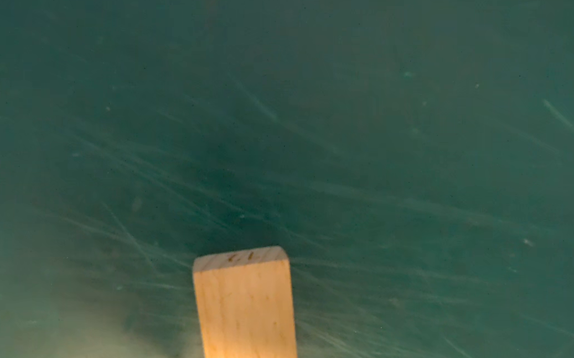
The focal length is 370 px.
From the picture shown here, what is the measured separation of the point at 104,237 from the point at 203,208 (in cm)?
3.0

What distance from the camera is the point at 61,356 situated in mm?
99

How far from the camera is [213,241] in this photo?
106mm

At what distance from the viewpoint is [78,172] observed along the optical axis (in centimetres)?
9.7

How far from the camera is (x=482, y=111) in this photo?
0.386ft

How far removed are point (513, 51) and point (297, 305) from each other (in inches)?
3.55

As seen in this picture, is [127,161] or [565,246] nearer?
[127,161]

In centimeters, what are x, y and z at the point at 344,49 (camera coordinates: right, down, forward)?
(1.4, -3.2, 10.9)

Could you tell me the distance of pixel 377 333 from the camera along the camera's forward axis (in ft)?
0.39

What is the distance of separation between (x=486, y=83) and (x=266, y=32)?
6.3cm

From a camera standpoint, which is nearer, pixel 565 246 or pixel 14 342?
pixel 14 342

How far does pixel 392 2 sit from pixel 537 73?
4.6 centimetres

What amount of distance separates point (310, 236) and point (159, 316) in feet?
0.17

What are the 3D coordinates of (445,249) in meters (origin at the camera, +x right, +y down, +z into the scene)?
(0.047, 0.021, 0.119)

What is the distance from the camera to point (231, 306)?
3.64 inches

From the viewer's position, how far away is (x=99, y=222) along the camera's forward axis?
0.326 ft

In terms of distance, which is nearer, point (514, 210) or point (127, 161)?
point (127, 161)

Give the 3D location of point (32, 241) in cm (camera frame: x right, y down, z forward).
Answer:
(-7.3, 1.7, 9.6)

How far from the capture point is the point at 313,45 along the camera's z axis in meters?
0.11

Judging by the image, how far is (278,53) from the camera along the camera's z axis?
0.347 ft

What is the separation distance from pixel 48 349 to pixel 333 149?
101mm
